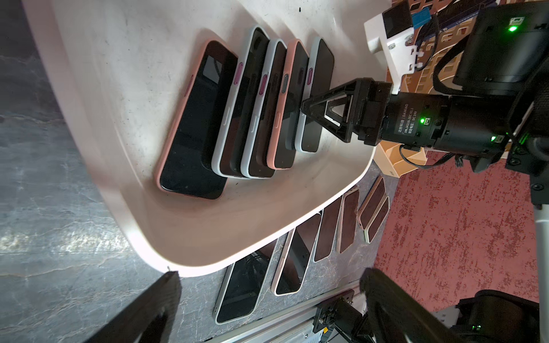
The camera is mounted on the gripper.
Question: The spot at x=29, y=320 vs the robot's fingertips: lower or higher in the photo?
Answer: Lower

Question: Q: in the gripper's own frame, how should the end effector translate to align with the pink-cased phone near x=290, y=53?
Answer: Right 0.9 inches, then up 4.0 inches

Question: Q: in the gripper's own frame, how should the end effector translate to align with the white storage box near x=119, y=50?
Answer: Left 4.8 inches, then up 3.9 inches

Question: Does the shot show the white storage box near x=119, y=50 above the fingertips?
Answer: Yes

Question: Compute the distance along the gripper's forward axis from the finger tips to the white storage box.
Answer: About 4.5 inches

